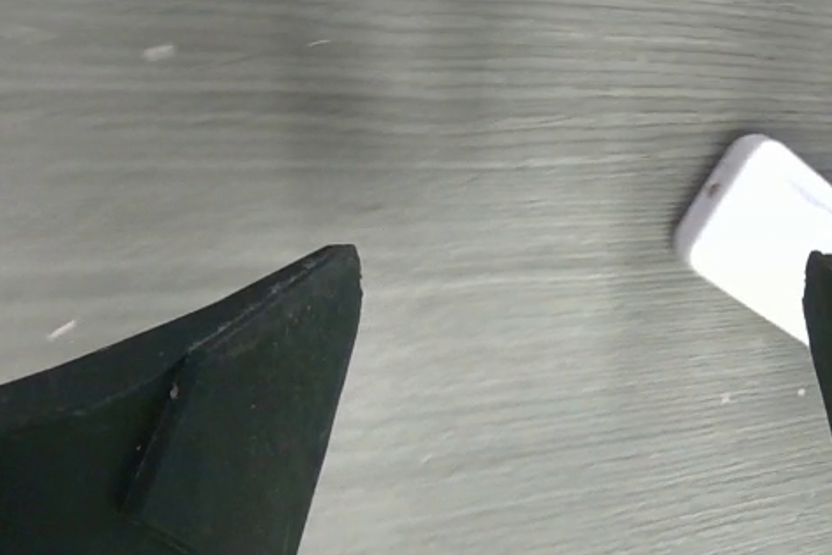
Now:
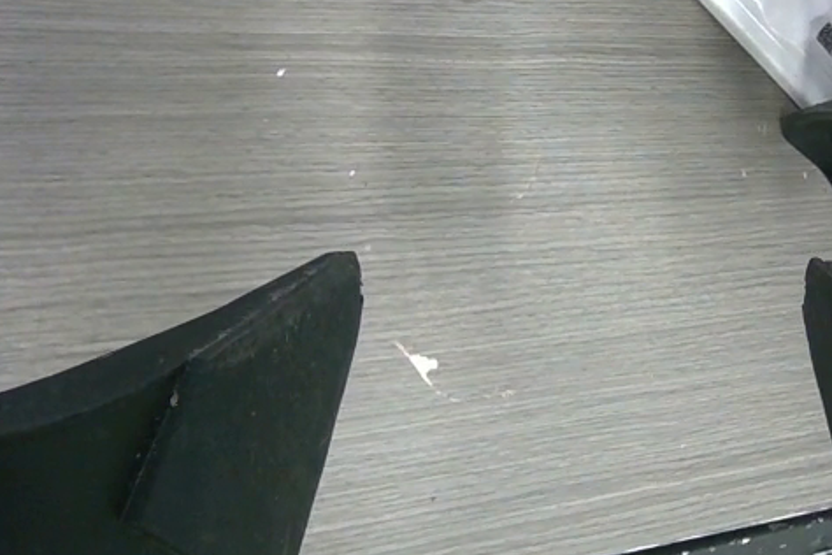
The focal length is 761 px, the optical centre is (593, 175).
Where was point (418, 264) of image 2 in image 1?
hidden
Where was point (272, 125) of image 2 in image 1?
hidden
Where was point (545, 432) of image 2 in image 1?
out of view
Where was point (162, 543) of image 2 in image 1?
on the gripper
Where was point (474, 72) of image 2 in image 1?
[369, 306]
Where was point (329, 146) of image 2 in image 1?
hidden
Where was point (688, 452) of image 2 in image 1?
out of view
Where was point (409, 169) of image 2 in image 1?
hidden
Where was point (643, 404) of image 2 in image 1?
out of view
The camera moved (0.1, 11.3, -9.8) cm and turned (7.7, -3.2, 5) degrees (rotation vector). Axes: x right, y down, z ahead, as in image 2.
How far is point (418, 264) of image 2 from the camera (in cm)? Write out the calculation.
Same point in image 1: hidden, so can't triangulate
Depth by eye: about 30.6 cm
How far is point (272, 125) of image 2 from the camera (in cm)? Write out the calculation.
Same point in image 1: hidden, so can't triangulate
Depth by eye: about 28.4 cm
